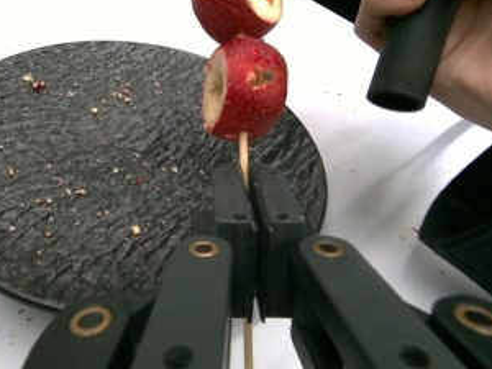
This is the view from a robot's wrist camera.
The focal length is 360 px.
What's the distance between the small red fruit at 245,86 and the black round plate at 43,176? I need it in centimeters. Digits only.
12.7
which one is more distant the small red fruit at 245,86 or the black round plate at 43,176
black round plate
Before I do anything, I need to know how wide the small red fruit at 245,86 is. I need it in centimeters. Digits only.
2.3
